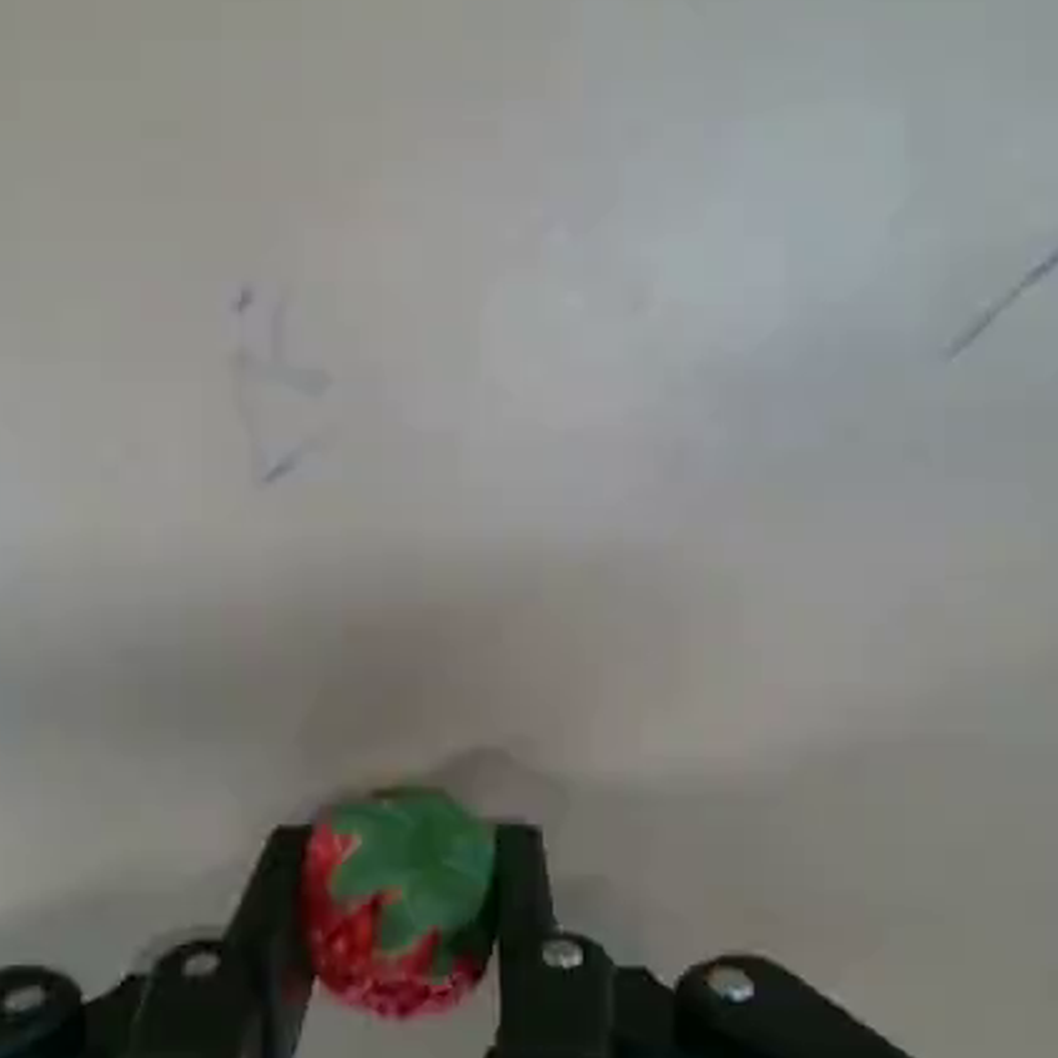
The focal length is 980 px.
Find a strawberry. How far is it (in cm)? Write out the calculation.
Location: (398, 860)
Edges: (387, 1016), (403, 790)
Apparent size = √((403 − 387)² + (1016 − 790)²) = 227 px
Real size ≈ 3.0 cm
Distance = focal length × real size ÷ apparent size = 980 × 3.0 ÷ 227 = 13.0 cm
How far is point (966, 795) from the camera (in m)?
0.166
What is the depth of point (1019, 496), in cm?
16.3
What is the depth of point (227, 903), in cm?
16.6
